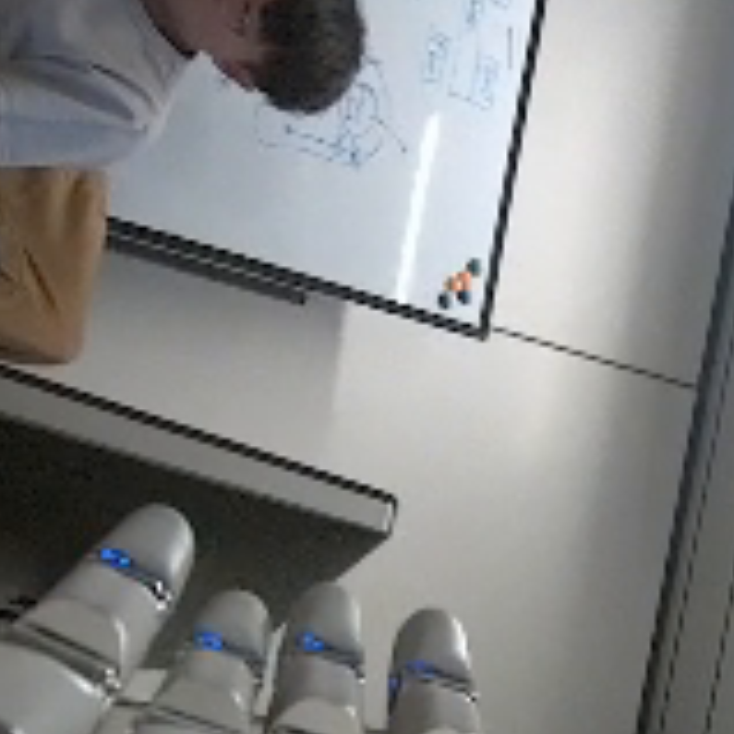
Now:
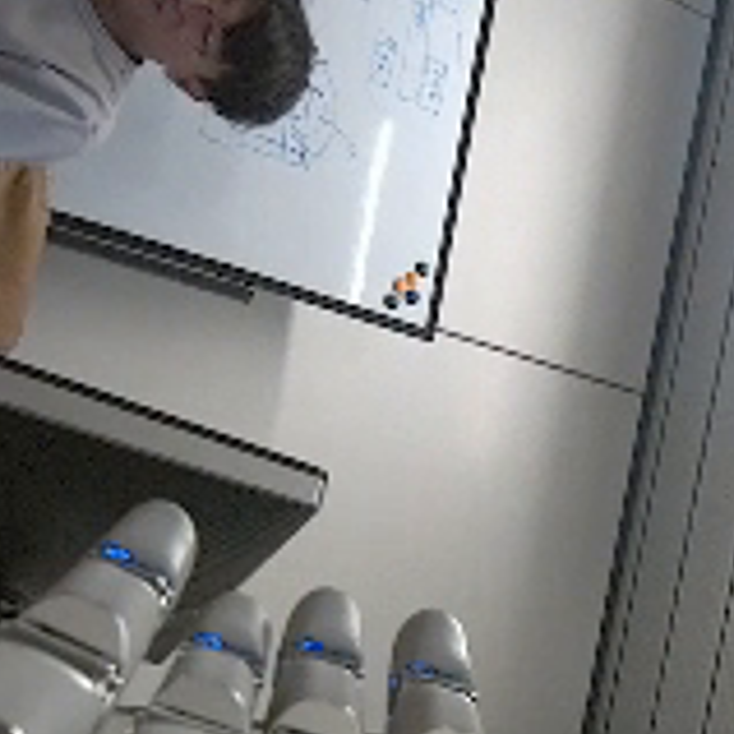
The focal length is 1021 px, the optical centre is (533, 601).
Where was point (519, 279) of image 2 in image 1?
[571, 275]
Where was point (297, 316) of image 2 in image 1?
[349, 317]
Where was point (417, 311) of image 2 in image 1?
[470, 310]
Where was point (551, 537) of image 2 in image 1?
[604, 535]
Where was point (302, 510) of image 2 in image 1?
[369, 534]
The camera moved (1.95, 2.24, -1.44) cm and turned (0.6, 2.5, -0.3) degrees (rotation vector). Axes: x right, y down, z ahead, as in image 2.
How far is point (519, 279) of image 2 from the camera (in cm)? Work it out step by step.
Match in image 1: (571, 275)
Lens distortion: small, but non-square pixels can throw off triangulation
Depth by eye ≈ 231.8 cm
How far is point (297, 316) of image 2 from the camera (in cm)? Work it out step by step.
Match in image 1: (349, 317)
Lens distortion: small, but non-square pixels can throw off triangulation
Depth by eye ≈ 212.3 cm
